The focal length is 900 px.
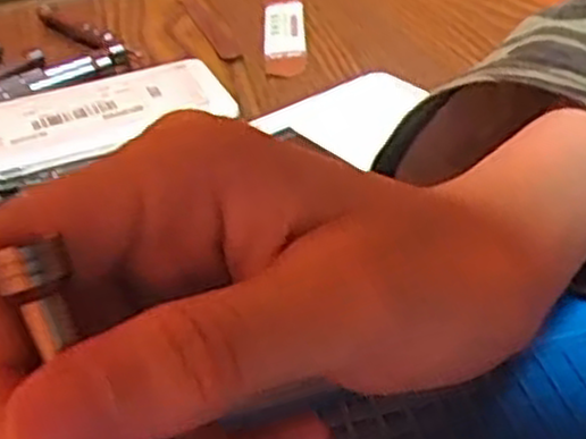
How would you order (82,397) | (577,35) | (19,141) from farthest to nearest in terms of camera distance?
1. (19,141)
2. (577,35)
3. (82,397)

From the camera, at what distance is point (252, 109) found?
0.396 meters

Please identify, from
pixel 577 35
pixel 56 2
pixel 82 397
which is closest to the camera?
pixel 82 397

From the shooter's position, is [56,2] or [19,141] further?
[56,2]

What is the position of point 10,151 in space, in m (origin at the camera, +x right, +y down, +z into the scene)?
(-0.112, -0.027, 0.364)

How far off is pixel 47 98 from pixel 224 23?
13.4 cm

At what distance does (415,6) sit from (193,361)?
38.6 centimetres

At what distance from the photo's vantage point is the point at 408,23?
0.464 meters

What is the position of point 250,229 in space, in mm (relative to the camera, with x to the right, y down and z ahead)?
(-7, 2, 154)

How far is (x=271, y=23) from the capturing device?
19.09 inches

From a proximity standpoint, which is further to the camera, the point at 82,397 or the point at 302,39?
the point at 302,39

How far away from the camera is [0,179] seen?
0.355m

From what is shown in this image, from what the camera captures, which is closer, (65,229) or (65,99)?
(65,229)

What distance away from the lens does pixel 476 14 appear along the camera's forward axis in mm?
466

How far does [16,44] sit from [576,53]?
41.1 cm

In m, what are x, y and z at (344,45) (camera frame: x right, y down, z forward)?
(0.026, -0.086, 0.443)

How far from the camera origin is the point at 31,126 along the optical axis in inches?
14.99

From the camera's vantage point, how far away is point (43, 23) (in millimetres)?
525

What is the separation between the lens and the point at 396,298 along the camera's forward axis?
5.87 inches

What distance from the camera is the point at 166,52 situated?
0.484 meters

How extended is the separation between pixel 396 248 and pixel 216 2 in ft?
1.351

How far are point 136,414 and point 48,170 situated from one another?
24.9 cm

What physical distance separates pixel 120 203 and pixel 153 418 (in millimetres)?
37
